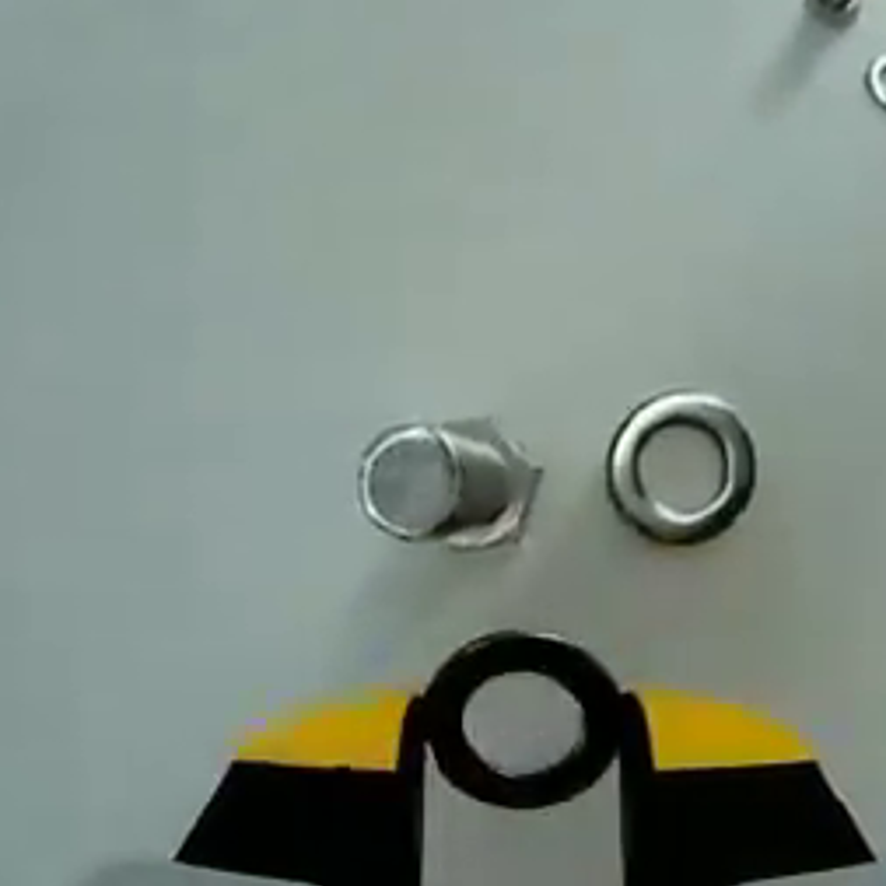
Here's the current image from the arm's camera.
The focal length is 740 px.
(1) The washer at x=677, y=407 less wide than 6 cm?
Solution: yes
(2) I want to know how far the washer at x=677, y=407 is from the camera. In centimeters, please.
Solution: 17.5 cm
